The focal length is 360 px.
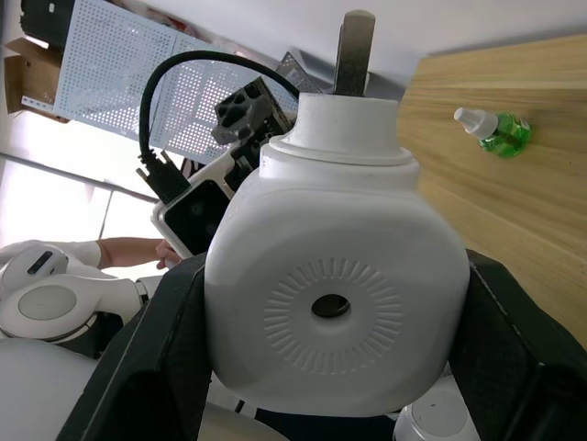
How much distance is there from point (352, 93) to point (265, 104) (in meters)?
0.146

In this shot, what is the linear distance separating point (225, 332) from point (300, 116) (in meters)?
0.049

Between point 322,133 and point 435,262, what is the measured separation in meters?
0.035

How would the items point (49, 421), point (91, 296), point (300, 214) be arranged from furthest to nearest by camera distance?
1. point (91, 296)
2. point (49, 421)
3. point (300, 214)

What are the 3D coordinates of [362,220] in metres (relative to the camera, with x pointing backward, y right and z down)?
(-0.069, 0.013, 0.000)

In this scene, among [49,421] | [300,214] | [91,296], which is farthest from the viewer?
[91,296]

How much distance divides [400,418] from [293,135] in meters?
0.369

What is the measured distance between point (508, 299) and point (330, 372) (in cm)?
4.0

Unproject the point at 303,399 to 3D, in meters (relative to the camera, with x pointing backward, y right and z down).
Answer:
(-0.083, 0.002, 0.042)

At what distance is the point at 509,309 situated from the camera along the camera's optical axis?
0.066 metres

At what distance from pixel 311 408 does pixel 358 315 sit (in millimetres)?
27

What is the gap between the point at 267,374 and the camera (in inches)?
3.14

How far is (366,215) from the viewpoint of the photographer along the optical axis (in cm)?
6.9

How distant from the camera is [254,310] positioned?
7.5 cm

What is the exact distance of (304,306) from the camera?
76 mm

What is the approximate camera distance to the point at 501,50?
452 mm

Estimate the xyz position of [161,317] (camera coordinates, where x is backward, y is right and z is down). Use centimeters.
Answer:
(-6.6, -2.5, 1.8)

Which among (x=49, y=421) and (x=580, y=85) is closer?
(x=49, y=421)

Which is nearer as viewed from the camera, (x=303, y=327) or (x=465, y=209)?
(x=303, y=327)

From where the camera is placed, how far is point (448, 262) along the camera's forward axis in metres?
0.072

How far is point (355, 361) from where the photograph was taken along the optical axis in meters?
0.080

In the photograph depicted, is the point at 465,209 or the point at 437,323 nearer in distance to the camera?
the point at 437,323

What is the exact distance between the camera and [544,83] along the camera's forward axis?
372mm
